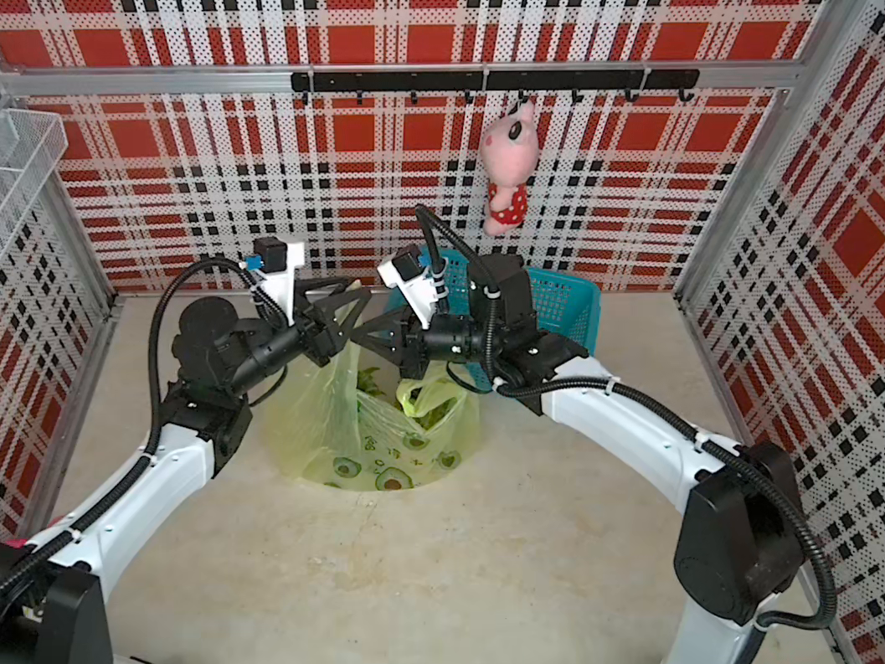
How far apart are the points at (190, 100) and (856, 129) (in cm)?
96.2
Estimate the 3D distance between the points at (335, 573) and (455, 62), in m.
0.777
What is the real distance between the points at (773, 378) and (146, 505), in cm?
99.8
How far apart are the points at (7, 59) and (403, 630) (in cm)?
99.8
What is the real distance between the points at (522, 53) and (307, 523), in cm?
77.1
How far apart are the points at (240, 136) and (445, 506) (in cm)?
68.5
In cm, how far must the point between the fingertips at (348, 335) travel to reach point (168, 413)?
25.2
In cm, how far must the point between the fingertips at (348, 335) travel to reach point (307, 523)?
32.7
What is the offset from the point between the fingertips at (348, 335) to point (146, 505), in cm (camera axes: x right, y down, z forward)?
-15.9, 15.0, -26.3
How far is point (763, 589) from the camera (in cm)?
48.6
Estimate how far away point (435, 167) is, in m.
1.070
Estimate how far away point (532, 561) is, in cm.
90.2
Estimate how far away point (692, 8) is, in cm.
86.0
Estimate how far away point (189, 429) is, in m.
0.596
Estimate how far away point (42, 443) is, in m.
1.059
